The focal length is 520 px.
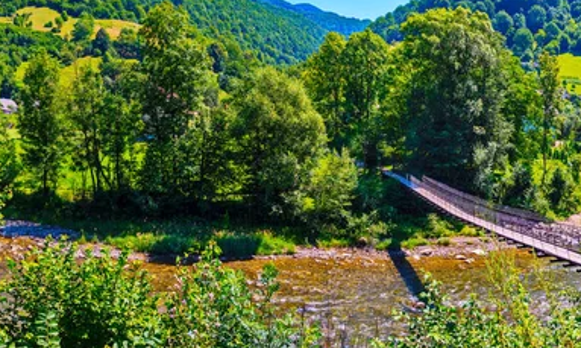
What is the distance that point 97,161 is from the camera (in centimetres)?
3166

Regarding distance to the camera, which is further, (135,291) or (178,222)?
(178,222)

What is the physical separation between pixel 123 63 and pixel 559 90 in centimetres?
3263

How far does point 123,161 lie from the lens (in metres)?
32.0

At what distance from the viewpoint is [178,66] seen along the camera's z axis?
96.9ft

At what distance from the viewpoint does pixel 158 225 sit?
2987 centimetres

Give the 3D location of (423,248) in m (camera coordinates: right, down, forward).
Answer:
(7.29, 4.03, 28.50)

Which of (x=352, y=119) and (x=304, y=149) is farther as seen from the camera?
(x=352, y=119)

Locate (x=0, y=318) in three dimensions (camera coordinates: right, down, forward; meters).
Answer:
(-3.76, 1.86, 7.21)

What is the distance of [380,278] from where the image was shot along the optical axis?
2367 cm

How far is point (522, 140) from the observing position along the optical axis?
37.7 m

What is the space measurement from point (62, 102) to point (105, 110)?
8.49 feet

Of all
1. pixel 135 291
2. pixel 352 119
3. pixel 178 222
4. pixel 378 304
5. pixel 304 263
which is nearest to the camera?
pixel 135 291

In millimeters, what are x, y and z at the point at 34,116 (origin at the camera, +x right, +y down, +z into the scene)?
(-14580, -3339, 30717)

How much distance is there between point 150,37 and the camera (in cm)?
2958

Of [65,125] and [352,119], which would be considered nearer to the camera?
[65,125]

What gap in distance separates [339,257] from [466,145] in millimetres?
11786

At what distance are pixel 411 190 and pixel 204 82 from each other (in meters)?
14.0

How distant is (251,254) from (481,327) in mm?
20712

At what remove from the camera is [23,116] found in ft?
101

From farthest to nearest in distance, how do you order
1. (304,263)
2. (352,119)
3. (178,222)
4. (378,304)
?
(352,119) > (178,222) > (304,263) > (378,304)

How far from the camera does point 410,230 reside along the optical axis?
30647 mm

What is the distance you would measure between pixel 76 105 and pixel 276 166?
475 inches
